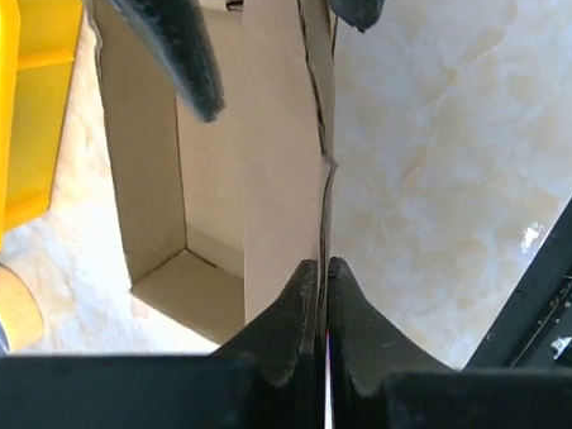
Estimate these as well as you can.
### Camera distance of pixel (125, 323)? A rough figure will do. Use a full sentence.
The distance between the camera and pixel (125, 323) comes out to 46 cm.

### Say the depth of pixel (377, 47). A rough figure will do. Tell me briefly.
Looking through the camera, pixel (377, 47) is about 21 cm away.

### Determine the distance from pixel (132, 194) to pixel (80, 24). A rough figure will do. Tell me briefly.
Going straight from pixel (132, 194) to pixel (80, 24) covers 13 cm.

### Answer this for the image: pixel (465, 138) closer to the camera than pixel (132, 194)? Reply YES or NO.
YES

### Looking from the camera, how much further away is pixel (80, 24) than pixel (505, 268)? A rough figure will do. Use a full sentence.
The camera's distance to pixel (80, 24) is greater than its distance to pixel (505, 268) by 11 cm.

